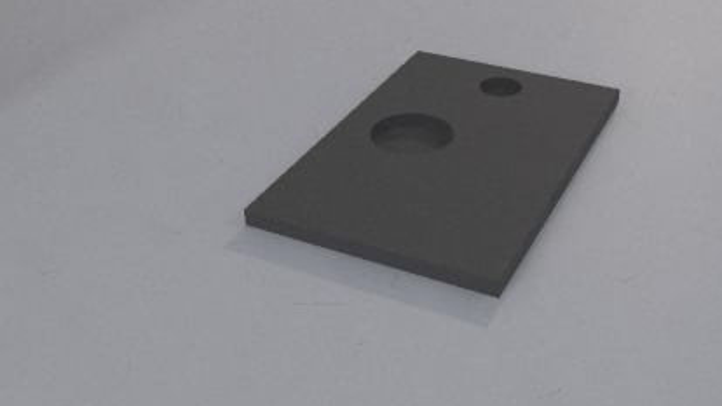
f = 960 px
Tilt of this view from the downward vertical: 56°
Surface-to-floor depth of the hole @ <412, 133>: 0.3 inches
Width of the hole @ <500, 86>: 0.8 inches
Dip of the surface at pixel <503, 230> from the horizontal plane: 0°
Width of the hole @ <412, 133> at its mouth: 1.5 inches
